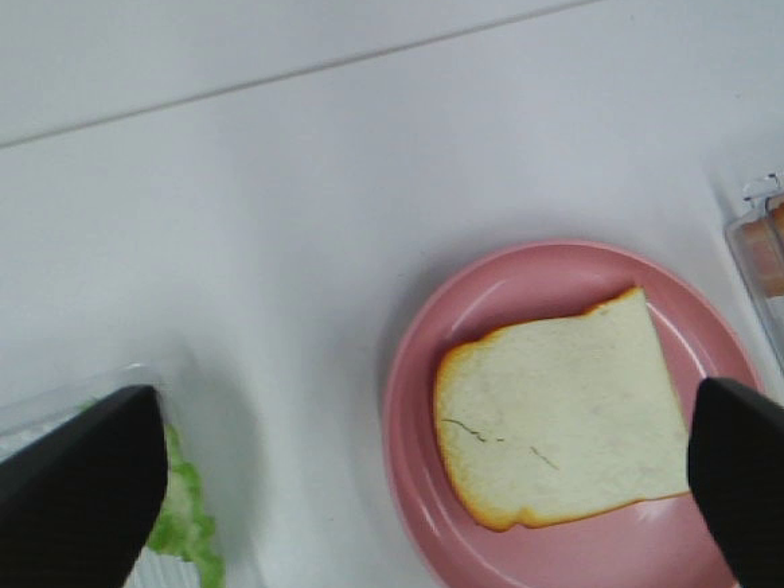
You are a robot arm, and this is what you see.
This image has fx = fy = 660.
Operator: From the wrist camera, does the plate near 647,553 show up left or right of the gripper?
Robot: Right
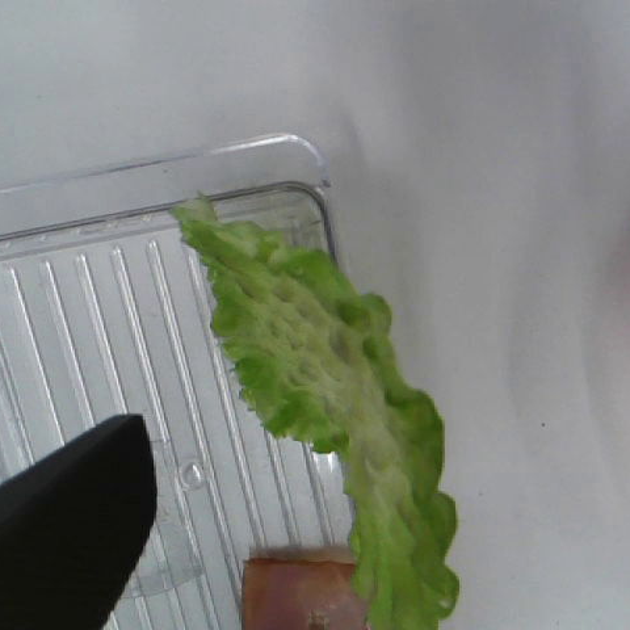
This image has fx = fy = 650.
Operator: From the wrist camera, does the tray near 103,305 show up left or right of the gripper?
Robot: Left
